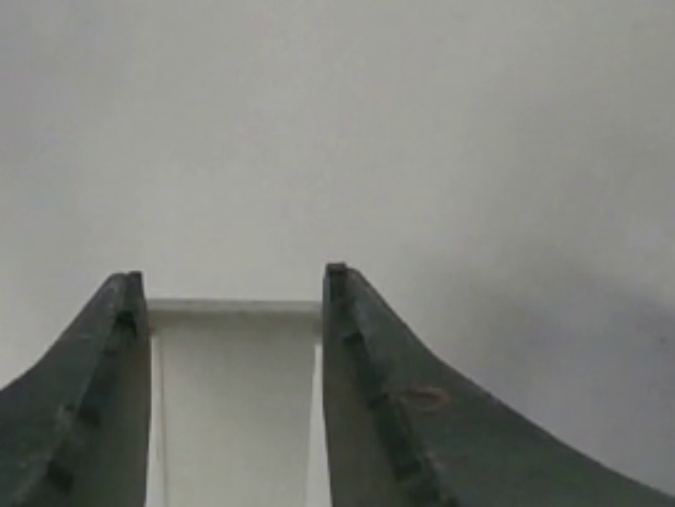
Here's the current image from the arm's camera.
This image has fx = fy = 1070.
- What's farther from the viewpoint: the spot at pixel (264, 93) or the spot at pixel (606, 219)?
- the spot at pixel (264, 93)
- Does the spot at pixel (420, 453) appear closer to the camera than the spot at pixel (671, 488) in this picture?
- yes
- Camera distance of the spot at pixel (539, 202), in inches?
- 8.3 in
